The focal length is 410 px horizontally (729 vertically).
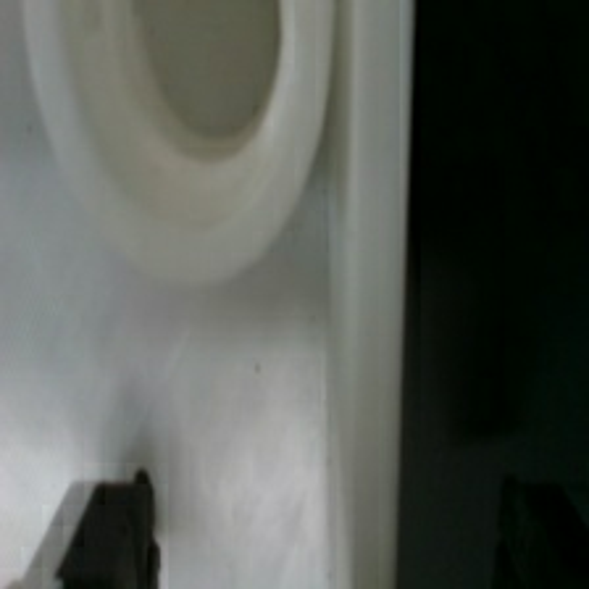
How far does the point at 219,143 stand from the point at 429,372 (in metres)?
0.048

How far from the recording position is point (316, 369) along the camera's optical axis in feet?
0.300

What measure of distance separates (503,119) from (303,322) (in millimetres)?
46

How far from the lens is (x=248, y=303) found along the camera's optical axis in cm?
8.7

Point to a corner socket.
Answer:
[264,198]

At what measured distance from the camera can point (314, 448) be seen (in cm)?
9.6

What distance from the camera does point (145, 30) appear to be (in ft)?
0.242

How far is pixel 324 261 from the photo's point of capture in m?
0.086

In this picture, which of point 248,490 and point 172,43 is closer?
point 172,43

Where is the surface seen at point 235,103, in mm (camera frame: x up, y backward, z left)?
(19, -77, 12)

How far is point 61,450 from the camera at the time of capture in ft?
0.303

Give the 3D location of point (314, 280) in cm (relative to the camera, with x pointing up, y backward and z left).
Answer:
(0.1, -8.7, -0.3)

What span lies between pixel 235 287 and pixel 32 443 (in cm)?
5.0

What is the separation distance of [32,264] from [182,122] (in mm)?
35

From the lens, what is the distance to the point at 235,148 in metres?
0.076

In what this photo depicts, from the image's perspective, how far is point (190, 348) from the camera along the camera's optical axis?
3.49 inches
